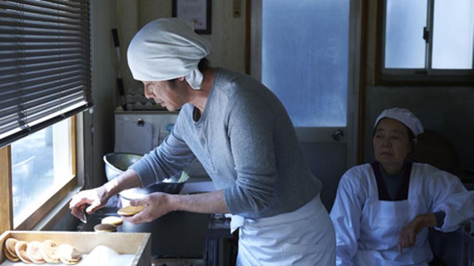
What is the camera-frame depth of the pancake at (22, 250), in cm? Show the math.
Opposite edges: (20, 240), (25, 262)
Real size parallel to the image plane ≈ 6.6 cm
Size in the image = √((25 - 20)² + (262 - 240)²) = 23 px
Focal length ≈ 590 px
Depth = focal length × real size / size in the image = 590 × 6.6 / 23 = 169.3 cm
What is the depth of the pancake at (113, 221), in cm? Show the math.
Opposite edges: (102, 219), (122, 222)
Real size parallel to the image plane ≈ 7.6 cm
Size in the image = √((122 - 102)² + (222 - 219)²) = 20 px
Depth = focal length × real size / size in the image = 590 × 7.6 / 20 = 224.2 cm
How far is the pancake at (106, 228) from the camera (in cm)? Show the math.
Opposite edges: (93, 227), (117, 228)
Real size parallel to the image plane ≈ 8.1 cm
Size in the image = √((117 - 93)² + (228 - 227)²) = 24 px
Depth = focal length × real size / size in the image = 590 × 8.1 / 24 = 199.1 cm
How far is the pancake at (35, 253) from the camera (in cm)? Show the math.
Opposite edges: (35, 241), (35, 263)
Real size parallel to the image plane ≈ 6.4 cm
Size in the image = 263 - 241 = 22 px
Depth = focal length × real size / size in the image = 590 × 6.4 / 22 = 171.6 cm
